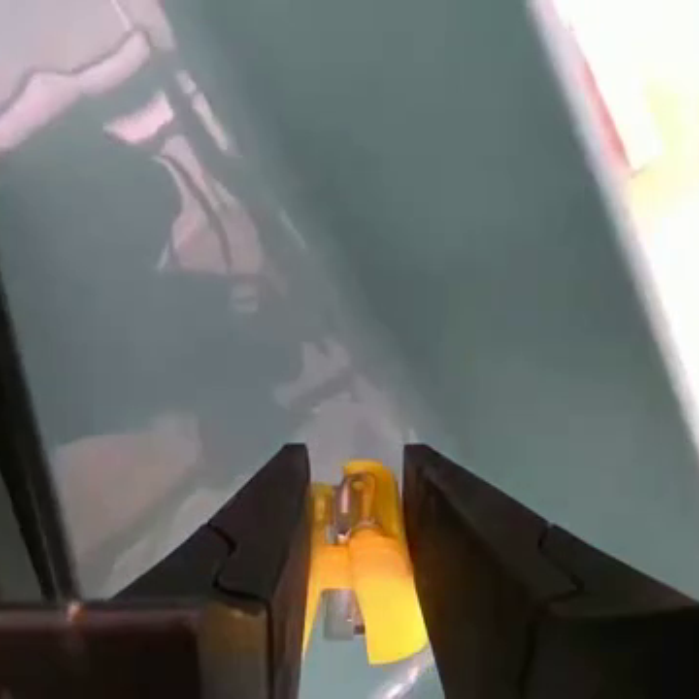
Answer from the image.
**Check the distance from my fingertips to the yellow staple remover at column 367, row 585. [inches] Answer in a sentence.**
It measures 0.8 in.

